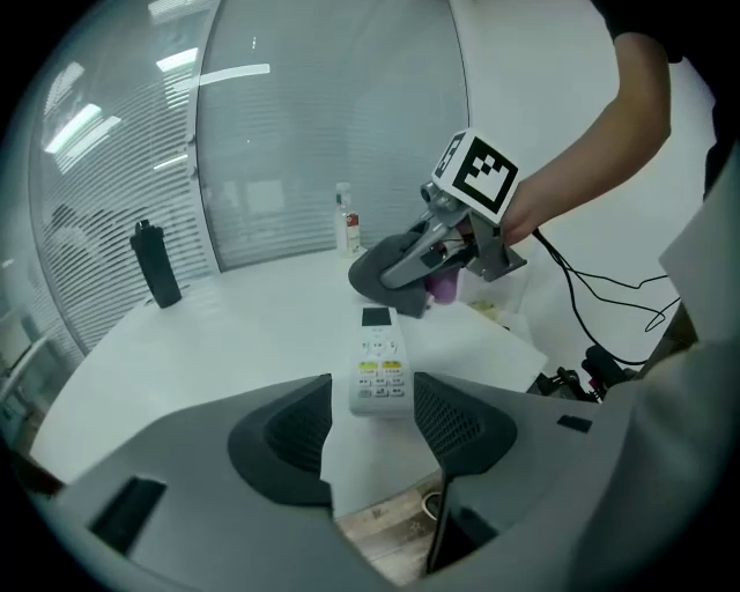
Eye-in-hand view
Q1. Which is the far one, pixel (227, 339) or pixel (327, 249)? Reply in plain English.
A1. Ranking pixel (227, 339) and pixel (327, 249) by depth, the farther comes out as pixel (327, 249).

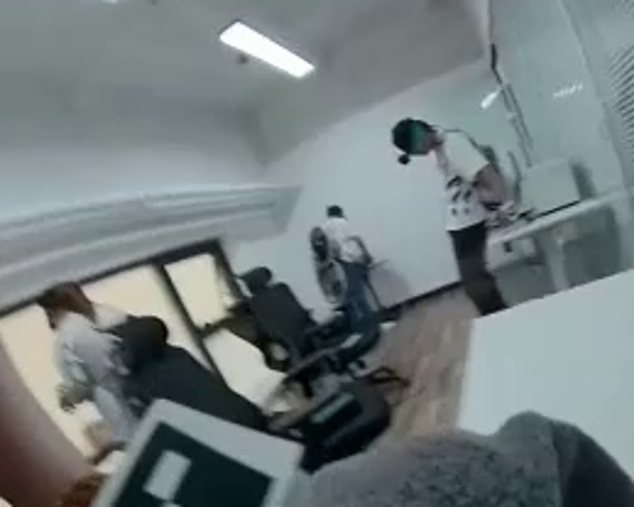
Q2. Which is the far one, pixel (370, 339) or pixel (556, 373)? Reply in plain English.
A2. Ranking pixel (370, 339) and pixel (556, 373) by depth, the farther comes out as pixel (370, 339).

